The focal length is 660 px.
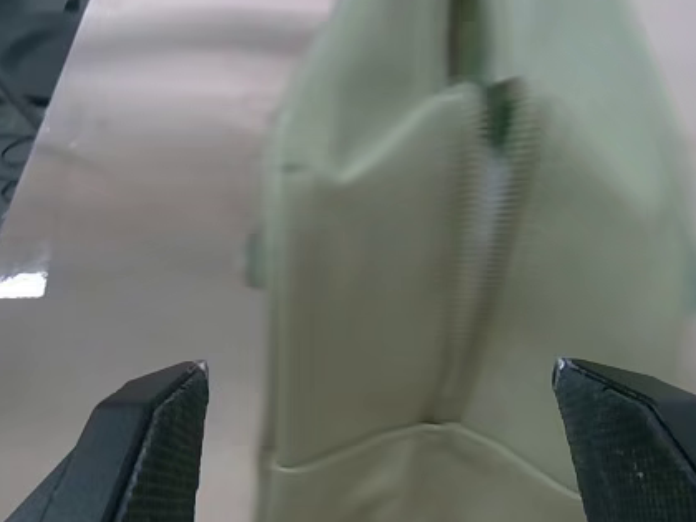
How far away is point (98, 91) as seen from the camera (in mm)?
423

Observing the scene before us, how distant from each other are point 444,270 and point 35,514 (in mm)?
109

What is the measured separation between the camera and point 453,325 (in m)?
0.16

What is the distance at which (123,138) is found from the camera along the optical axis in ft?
1.26

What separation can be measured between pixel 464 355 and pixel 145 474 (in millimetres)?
108

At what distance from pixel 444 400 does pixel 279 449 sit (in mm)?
45

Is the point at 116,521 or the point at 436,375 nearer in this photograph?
the point at 116,521

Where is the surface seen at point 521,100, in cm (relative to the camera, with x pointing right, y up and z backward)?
(3.6, 3.4, -14.3)

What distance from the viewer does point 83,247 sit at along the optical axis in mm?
316

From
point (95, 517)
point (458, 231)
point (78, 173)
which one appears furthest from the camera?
point (78, 173)

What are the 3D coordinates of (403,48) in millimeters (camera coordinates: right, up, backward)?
(14, 53, -171)

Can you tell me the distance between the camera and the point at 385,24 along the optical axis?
6.84 inches

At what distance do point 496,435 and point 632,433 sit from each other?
96mm

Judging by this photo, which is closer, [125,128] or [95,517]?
[95,517]

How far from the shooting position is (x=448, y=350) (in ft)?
0.53

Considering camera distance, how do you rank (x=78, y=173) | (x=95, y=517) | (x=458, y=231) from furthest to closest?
(x=78, y=173) → (x=458, y=231) → (x=95, y=517)

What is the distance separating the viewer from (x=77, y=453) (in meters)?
0.07

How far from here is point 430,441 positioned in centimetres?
17.7

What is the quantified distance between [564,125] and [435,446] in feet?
0.29

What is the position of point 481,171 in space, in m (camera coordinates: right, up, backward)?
(0.029, 0.019, -0.146)

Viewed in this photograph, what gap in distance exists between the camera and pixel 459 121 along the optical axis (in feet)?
0.47

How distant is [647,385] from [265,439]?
0.11 m
